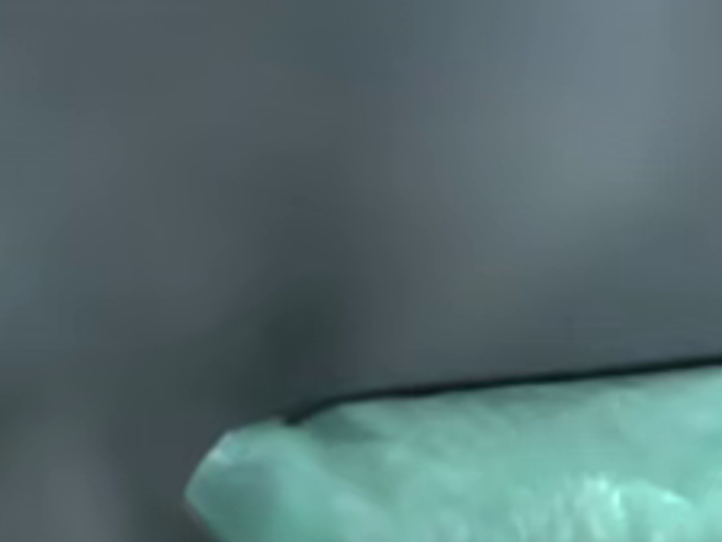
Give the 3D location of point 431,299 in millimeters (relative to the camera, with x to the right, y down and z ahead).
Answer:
(7, 3, 106)

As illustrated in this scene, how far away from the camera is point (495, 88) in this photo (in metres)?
0.09

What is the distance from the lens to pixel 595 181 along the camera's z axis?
0.10 meters

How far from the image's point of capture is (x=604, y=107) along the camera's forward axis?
0.10m

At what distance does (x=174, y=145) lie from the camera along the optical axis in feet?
0.32

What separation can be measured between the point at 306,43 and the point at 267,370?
3.4cm

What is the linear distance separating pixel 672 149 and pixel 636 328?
0.02 metres

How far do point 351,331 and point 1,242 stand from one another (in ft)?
0.12

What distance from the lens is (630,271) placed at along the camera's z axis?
105mm

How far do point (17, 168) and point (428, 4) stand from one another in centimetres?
4.1

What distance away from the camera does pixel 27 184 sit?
9.6 cm

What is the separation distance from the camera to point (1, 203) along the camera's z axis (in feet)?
0.32

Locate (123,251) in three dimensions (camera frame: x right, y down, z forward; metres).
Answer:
(-0.023, -0.002, 0.100)

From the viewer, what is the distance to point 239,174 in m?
0.10

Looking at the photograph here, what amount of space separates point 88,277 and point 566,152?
4.7 centimetres

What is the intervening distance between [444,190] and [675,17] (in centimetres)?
2.5

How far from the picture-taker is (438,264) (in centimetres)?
10.5

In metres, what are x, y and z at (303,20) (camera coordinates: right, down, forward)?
(-0.005, -0.022, 0.092)
